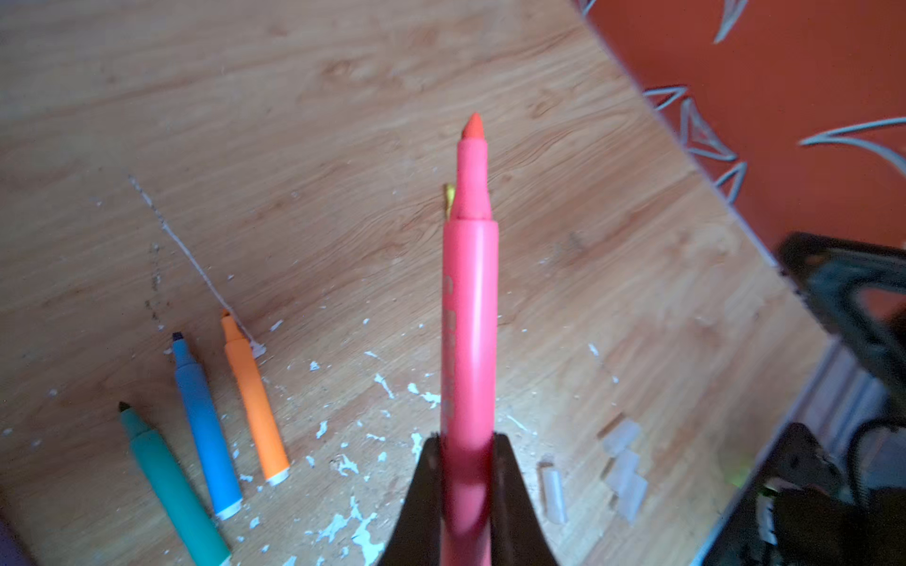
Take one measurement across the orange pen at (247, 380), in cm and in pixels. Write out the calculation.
Actual size: about 12.3 cm
Opposite edges: (224, 311), (281, 481)
Apparent size = sqrt((281 - 224)^2 + (481 - 311)^2) = 179 px
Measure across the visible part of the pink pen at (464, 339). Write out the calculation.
Actual size: about 1.4 cm
Opposite edges: (443, 339), (496, 340)
Apparent size = sqrt((496 - 443)^2 + (340 - 339)^2) = 53 px
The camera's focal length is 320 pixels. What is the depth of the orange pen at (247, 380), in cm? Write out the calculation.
Distance = focal length * actual size / apparent size = 320 * 12.3 / 179 = 22.0 cm
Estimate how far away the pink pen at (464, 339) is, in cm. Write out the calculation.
Distance = focal length * actual size / apparent size = 320 * 1.4 / 53 = 8.5 cm
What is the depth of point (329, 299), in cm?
27.0
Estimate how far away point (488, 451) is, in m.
0.083
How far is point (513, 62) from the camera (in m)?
0.407
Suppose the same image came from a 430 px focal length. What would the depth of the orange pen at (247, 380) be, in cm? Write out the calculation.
Distance = focal length * actual size / apparent size = 430 * 12.3 / 179 = 29.5 cm
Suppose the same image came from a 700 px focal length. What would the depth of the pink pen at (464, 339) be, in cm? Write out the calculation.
Distance = focal length * actual size / apparent size = 700 * 1.4 / 53 = 18.5 cm
